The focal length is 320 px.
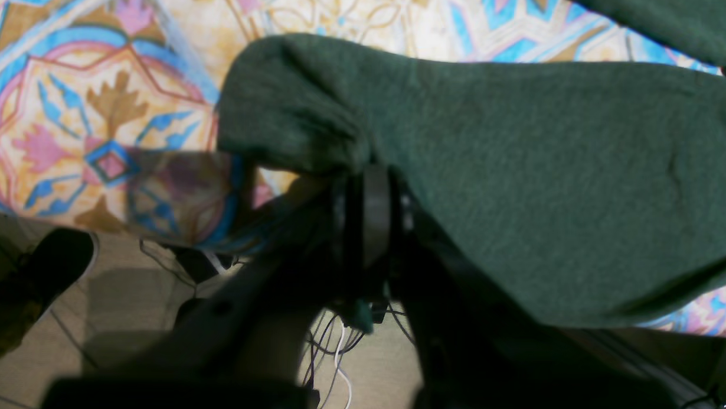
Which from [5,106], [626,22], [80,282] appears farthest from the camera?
[80,282]

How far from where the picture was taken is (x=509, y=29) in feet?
0.447

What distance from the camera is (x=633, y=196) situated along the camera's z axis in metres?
0.147

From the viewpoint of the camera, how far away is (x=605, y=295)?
0.154m

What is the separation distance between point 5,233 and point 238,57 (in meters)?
1.046

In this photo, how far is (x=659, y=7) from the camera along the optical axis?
0.480 ft

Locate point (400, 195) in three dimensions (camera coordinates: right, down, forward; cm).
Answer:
(1.1, -0.3, 9.3)

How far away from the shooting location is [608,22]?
0.147 m

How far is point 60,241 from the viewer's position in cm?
78.6

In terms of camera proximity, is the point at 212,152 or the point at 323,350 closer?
the point at 212,152

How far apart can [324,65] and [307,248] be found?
6.2cm

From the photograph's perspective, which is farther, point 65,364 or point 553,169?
point 65,364

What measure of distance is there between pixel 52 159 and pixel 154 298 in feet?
3.097

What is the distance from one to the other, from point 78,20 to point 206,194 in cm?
6.8

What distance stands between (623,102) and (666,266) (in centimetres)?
8.9

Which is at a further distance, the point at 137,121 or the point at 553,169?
the point at 553,169

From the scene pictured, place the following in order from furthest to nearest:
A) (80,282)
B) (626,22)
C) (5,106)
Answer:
1. (80,282)
2. (626,22)
3. (5,106)

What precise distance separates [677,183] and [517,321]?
156 mm

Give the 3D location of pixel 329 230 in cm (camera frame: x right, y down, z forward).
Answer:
(-1.0, 0.7, 9.1)

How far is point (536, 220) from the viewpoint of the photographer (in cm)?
13.8

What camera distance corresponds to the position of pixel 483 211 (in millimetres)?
133

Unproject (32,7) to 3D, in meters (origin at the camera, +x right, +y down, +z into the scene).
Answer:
(-0.105, -0.062, 0.101)

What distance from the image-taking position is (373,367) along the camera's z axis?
3.510ft
